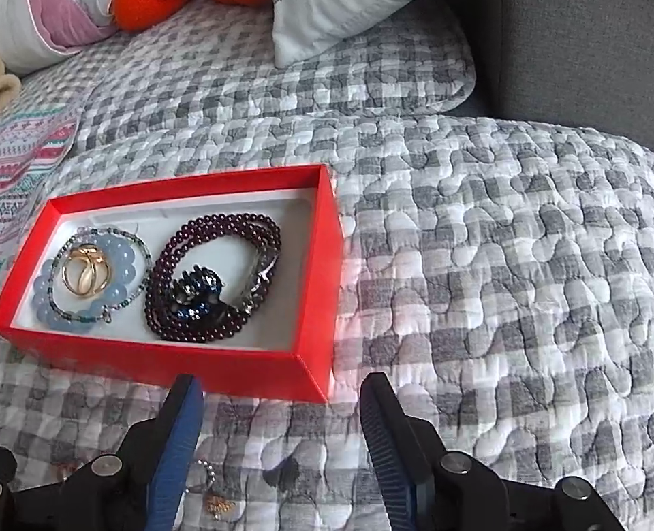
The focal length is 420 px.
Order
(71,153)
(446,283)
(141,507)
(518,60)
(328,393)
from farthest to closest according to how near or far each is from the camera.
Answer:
(71,153)
(518,60)
(446,283)
(328,393)
(141,507)

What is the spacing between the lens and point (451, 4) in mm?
423

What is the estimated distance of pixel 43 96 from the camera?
583mm

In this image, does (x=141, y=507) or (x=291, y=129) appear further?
(x=291, y=129)

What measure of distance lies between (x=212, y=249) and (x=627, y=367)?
218 millimetres

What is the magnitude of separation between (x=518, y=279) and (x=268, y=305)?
0.13 metres

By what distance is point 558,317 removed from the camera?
18.6 cm

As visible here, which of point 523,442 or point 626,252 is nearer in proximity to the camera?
point 523,442

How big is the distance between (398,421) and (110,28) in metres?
0.90

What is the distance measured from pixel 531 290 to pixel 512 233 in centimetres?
3.6

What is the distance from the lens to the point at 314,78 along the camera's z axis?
1.195 ft

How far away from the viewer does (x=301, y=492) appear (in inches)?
6.34

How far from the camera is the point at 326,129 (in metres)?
0.30

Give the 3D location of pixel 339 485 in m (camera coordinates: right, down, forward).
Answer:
(0.007, 0.093, 0.160)

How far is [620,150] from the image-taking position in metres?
0.25

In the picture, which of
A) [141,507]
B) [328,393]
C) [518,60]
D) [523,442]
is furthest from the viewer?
[518,60]

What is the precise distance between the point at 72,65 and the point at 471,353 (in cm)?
86.4

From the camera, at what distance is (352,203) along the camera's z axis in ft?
0.82

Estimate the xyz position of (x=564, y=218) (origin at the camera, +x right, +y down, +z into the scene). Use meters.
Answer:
(0.139, -0.028, 0.216)

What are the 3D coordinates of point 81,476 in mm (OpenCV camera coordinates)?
(-48, 42, 65)

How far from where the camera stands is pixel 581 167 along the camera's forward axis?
0.24 metres

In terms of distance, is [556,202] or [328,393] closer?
[328,393]

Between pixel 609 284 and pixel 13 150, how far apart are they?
72.1cm
